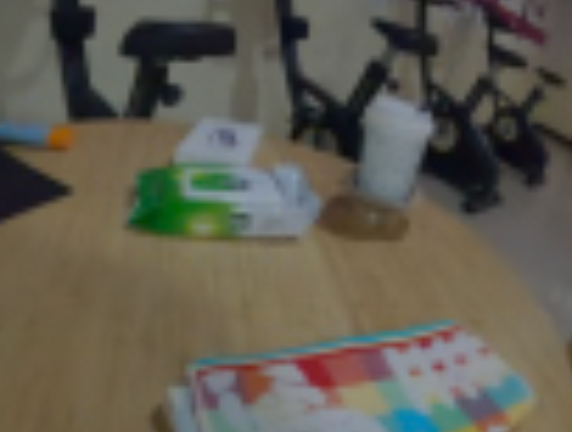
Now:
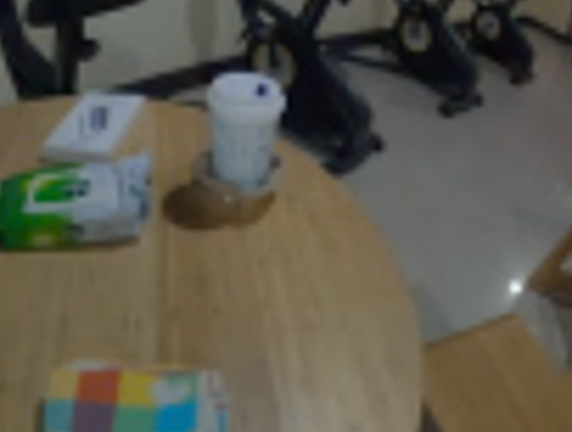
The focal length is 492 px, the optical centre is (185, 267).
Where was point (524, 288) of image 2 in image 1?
hidden
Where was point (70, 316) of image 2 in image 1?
[251, 299]
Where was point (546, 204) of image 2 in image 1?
[564, 296]
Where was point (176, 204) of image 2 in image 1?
[323, 218]
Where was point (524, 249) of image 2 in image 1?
[547, 336]
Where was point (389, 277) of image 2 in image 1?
[523, 293]
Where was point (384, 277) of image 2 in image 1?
[519, 292]
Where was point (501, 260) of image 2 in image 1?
hidden
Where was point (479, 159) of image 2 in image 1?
[501, 254]
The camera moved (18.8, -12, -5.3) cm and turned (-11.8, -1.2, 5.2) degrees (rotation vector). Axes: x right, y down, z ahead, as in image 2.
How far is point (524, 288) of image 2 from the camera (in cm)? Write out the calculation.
Match in image 1: hidden, so can't triangulate
Estimated depth ≈ 162.8 cm
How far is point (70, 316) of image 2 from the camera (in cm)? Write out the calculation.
Match in image 1: (251, 299)
Lens distortion: small
Without the rotation = (251, 299) rotated by (11.8, 1.2, -5.2) degrees = (260, 191)
Parallax in x = 260 - 70 = 190 px
Pixels from centre = 260 - 185 = 75 px
Depth = (focal length × move right - pixels from centre × move ahead) / parallax = (492 × 18.8 - 75 × (-5.3)) / 190 = (9249.6 - (-397.5)) / 190 = 9647.1 / 190 = 50.8 cm
